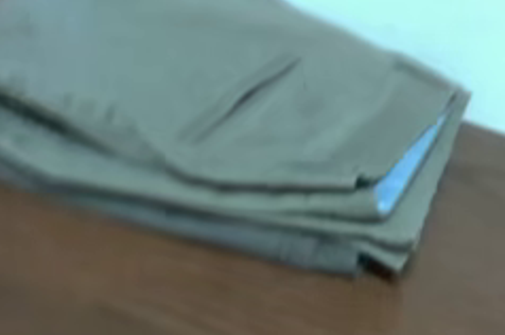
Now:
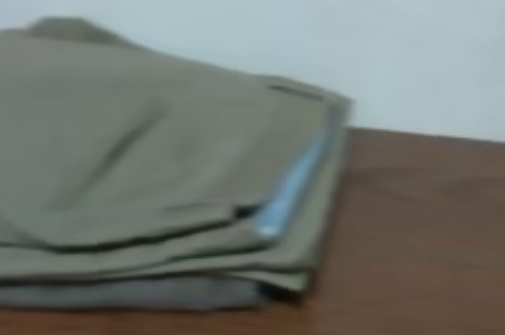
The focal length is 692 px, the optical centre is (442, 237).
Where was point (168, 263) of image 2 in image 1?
[283, 216]
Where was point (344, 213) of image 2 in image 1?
[445, 202]
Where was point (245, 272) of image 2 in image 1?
[352, 240]
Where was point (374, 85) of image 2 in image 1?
[493, 82]
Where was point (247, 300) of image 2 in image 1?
[347, 267]
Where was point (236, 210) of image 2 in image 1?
[357, 180]
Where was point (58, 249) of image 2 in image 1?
[184, 178]
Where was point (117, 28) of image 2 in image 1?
out of view
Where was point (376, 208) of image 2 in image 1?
[476, 205]
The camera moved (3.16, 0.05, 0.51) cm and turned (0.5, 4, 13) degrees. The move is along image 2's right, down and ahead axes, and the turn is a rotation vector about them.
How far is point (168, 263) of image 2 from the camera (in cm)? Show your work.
Match in image 1: (283, 216)
Lens distortion: small
Without the rotation = (283, 216) rotated by (-0.5, -4, -13) degrees = (232, 264)
Shift in x = 232 - 168 = 64 px
Pixels from centre = 232 - 442 = -210 px
Depth = (focal length * move right - pixels from centre * move ahead) / shift = (692 * 3.16 - (-210) * 0.51) / 64 = (2186.72 - (-107.1)) / 64 = 2293.82 / 64 = 35.8 cm
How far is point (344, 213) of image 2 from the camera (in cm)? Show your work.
Match in image 1: (445, 202)
Lens distortion: small
Without the rotation = (445, 202) rotated by (-0.5, -4, -13) degrees = (390, 214)
Shift in x = 390 - 344 = 46 px
Pixels from centre = 390 - 442 = -52 px
Depth = (focal length * move right - pixels from centre * move ahead) / shift = (692 * 3.16 - (-52) * 0.51) / 46 = (2186.72 - (-26.52)) / 46 = 2213.24 / 46 = 48.1 cm
